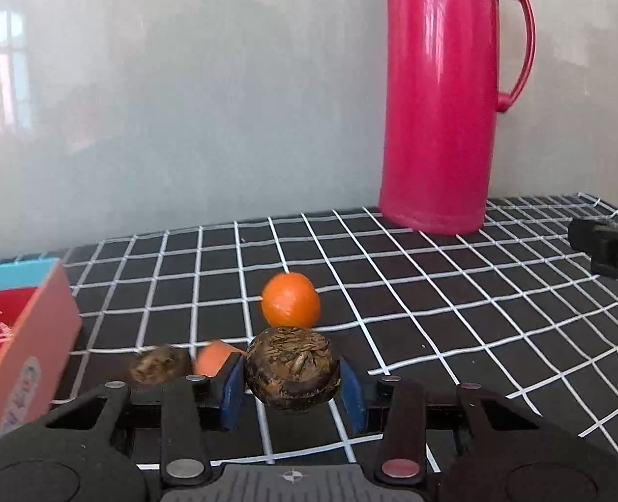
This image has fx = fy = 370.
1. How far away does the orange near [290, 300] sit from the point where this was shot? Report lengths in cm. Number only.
23.2
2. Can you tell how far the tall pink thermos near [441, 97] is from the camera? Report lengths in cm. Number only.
34.4
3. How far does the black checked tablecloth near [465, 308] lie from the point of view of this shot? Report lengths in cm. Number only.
27.6
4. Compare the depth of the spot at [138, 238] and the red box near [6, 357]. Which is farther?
spot at [138, 238]
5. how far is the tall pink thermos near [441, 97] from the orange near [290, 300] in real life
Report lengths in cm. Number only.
26.9
